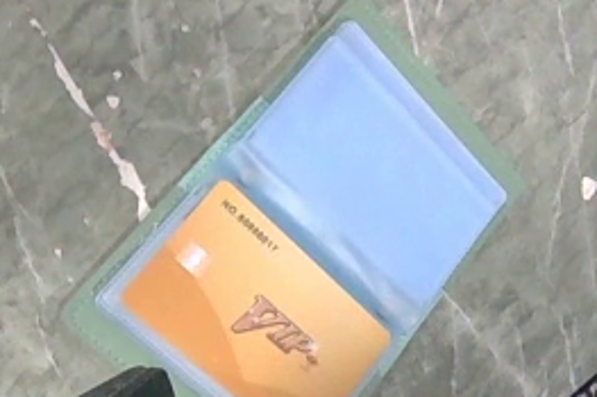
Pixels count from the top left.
- Find the true width of the orange-gold card near (x=228, y=289). [centimeters] A rough figure will do.
- 5 centimeters.
- The orange-gold card near (x=228, y=289) — how long is it? [centimeters] A rough figure will do.
- 9 centimeters.
- how far away is the orange-gold card near (x=228, y=289) from the camera in this shot
[centimeters] A rough figure will do.
- 30 centimeters.
